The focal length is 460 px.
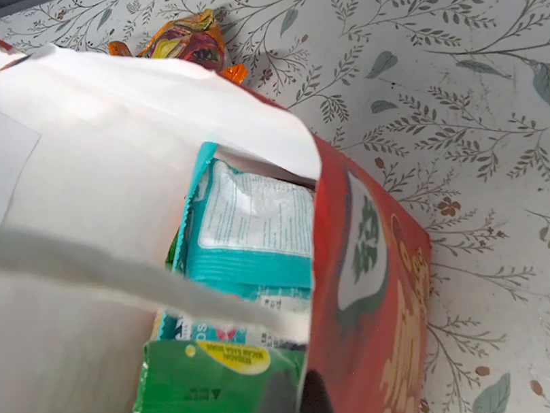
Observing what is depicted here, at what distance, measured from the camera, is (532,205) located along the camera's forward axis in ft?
1.024

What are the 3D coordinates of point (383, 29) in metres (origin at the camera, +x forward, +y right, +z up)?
(0.400, 0.100, 0.154)

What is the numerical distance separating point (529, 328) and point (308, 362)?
0.259 m

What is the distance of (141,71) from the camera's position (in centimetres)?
15.8

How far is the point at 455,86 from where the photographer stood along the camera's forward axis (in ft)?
1.172

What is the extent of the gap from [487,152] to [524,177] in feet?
0.101

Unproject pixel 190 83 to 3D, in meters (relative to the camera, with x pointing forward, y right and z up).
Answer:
(0.148, -0.028, 0.039)

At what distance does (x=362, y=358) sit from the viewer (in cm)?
13.1

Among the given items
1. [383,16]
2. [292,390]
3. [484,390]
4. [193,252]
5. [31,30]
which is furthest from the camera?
[31,30]

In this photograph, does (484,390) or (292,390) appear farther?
(484,390)

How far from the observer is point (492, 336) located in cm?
30.8

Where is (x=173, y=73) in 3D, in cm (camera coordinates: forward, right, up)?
(14.8, -3.3, 4.2)

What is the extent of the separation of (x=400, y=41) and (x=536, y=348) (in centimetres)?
24.5

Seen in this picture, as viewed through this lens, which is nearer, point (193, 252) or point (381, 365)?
point (381, 365)

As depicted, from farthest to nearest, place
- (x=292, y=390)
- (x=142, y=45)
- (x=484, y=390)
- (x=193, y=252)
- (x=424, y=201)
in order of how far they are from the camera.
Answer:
(x=142, y=45) > (x=424, y=201) > (x=484, y=390) > (x=193, y=252) > (x=292, y=390)

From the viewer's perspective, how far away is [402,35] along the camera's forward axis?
389mm

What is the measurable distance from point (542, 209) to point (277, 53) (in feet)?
0.895

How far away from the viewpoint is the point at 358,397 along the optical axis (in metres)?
0.134

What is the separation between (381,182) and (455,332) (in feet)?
0.377

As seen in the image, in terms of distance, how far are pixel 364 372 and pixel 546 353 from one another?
0.215 metres

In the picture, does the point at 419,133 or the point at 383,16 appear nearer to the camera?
the point at 419,133

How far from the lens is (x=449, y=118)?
1.158ft

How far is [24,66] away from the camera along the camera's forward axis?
185 mm
